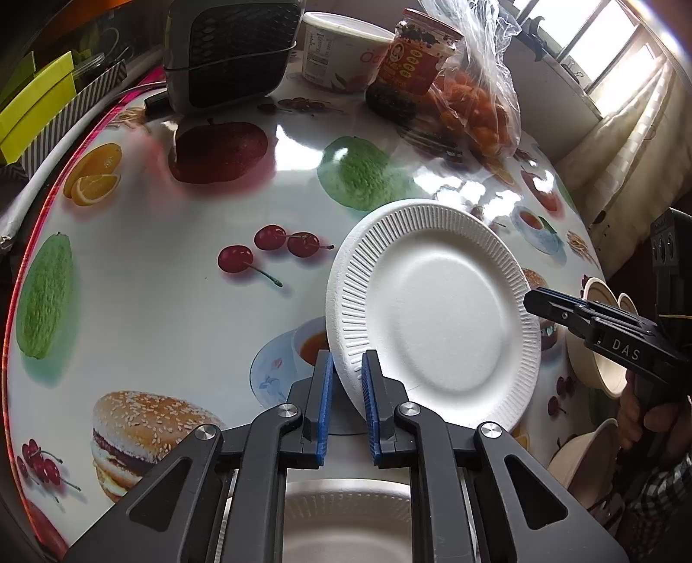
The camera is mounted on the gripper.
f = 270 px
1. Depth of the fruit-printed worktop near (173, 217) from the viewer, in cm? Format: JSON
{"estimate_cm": 14.1}
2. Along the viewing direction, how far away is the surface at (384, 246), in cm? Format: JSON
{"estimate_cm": 15.9}
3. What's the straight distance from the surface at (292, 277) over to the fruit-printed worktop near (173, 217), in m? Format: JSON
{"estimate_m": 0.090}
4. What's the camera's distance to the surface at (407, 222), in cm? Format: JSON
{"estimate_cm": 16.9}
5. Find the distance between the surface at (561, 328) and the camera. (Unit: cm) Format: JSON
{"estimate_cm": 21.1}
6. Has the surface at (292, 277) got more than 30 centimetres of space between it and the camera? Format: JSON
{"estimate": false}
